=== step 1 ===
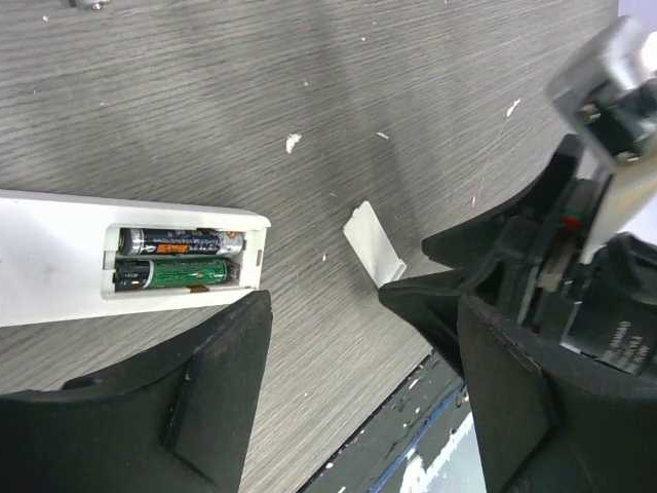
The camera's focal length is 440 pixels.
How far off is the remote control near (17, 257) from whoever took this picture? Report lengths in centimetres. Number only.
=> 12.5
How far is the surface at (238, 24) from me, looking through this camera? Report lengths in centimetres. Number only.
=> 17.6
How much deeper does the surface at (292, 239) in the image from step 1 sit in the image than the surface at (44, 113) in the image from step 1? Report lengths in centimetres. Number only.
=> 7.7
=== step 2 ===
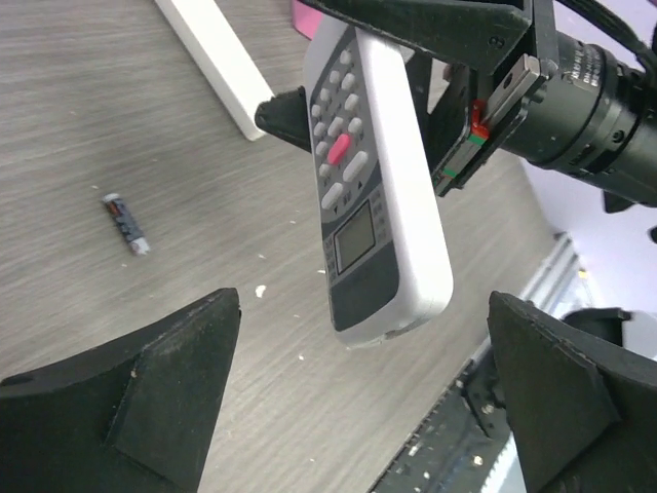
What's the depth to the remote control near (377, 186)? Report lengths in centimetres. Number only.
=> 12.6
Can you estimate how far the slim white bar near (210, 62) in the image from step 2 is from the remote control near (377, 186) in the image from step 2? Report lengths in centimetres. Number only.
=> 27.5
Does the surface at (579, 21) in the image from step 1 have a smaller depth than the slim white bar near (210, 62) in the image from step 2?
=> nope
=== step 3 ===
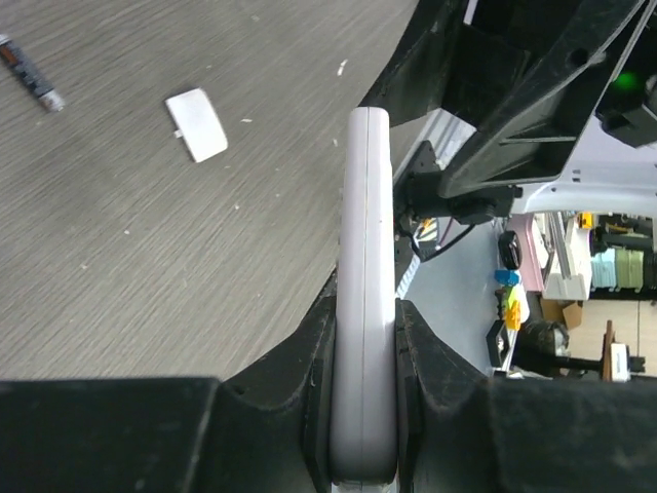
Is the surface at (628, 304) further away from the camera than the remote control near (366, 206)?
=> yep
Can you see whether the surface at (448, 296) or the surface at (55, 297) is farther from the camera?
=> surface at (448, 296)
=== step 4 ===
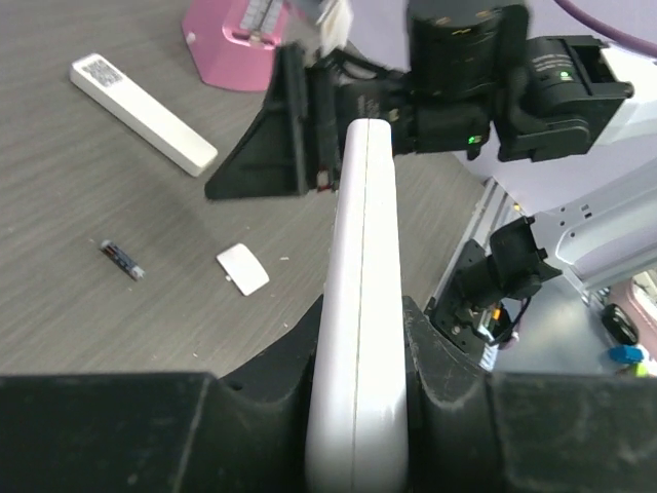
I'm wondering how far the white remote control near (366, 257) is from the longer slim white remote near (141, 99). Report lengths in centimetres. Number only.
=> 44.2
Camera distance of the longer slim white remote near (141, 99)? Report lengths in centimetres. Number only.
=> 46.5
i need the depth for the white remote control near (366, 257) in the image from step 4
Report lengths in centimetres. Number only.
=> 9.9
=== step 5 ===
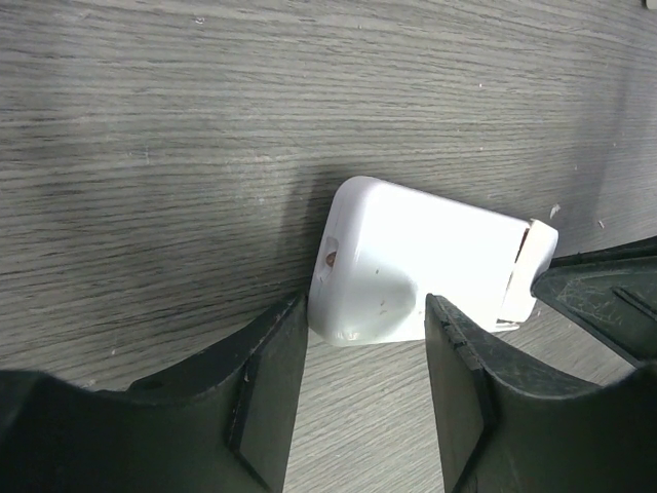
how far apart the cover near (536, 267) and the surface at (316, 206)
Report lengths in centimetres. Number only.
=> 12.3
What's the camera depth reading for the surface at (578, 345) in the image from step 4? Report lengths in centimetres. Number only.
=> 73.6
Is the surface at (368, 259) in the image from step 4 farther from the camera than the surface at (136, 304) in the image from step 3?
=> nope
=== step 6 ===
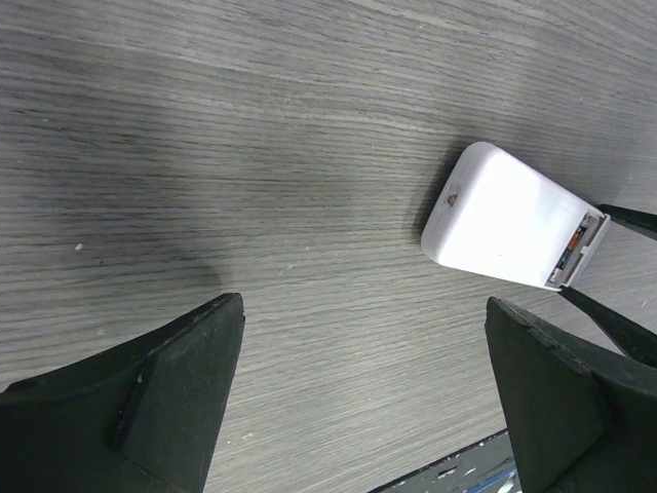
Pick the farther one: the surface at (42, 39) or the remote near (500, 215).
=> remote near (500, 215)
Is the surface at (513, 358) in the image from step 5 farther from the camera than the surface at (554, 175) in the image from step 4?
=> nope
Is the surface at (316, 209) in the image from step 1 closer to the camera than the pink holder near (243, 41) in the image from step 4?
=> yep
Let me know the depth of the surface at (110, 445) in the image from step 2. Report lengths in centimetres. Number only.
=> 7.9
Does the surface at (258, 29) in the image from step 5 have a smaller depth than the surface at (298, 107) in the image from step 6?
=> yep
